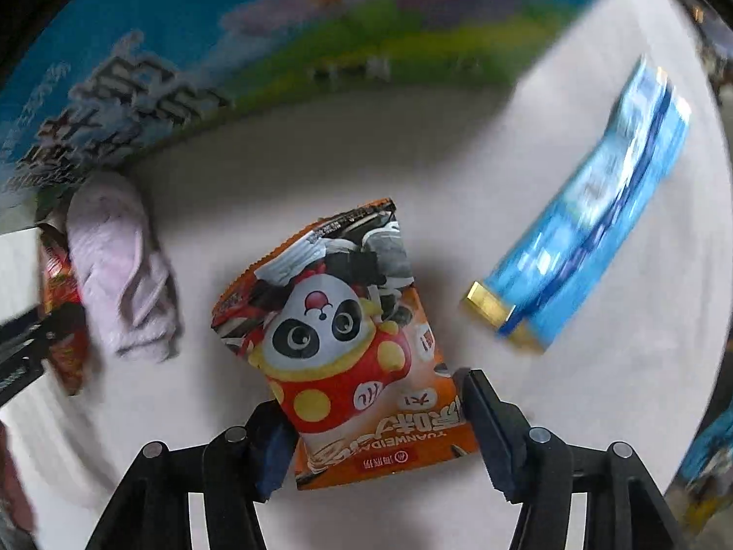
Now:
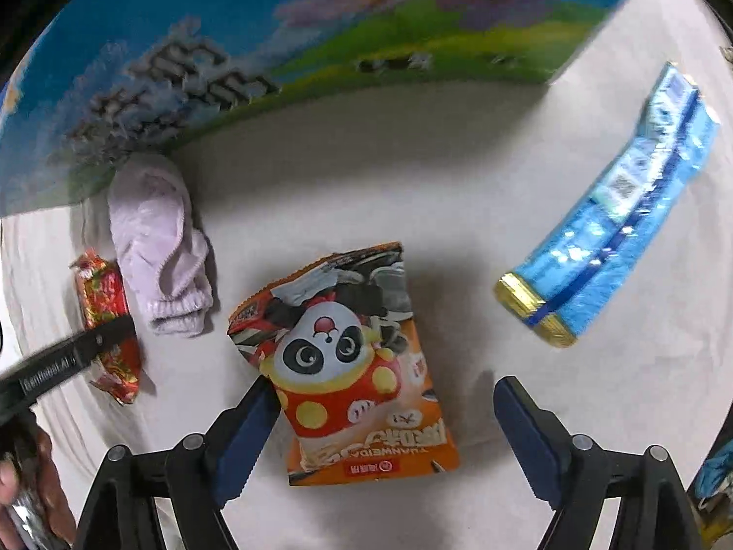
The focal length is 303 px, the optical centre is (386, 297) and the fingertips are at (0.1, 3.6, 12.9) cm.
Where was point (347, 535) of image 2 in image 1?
[334, 549]
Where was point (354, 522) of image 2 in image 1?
[341, 534]
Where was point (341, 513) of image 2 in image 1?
[325, 525]
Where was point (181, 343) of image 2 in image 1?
[148, 369]
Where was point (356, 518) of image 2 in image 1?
[344, 529]
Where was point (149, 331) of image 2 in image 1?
[114, 359]
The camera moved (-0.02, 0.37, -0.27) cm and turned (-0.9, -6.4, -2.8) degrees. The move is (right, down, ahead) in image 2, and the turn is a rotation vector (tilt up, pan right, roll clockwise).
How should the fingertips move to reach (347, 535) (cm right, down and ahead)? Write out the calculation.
In image 1: (334, 549)
Lens distortion: too large to triangulate
Depth by eye ≈ 14.8 cm
Right of the camera ≈ -2.5 cm
Down from the camera ≈ 15.2 cm
From the fingertips = (right, down, depth) - fingertips = (-2.5, 15.2, 14.8) - (0.1, 3.6, 12.9) = (-2.6, 11.6, 1.9) cm
Between the fingers? no
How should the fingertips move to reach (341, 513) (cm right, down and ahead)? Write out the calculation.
In image 1: (325, 525)
Lens distortion: too large to triangulate
Depth by eye ≈ 14.3 cm
Right of the camera ≈ -2.7 cm
Down from the camera ≈ 12.7 cm
From the fingertips = (right, down, depth) - fingertips = (-2.7, 12.7, 14.3) - (0.1, 3.6, 12.9) = (-2.8, 9.1, 1.4) cm
Between the fingers? no
